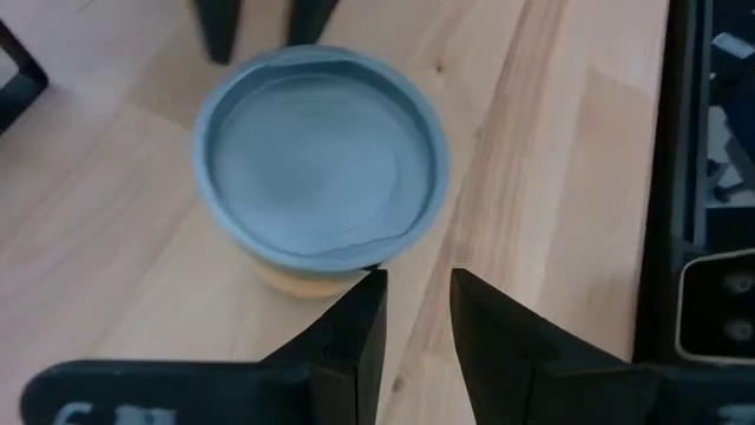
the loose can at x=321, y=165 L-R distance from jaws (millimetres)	left: 25
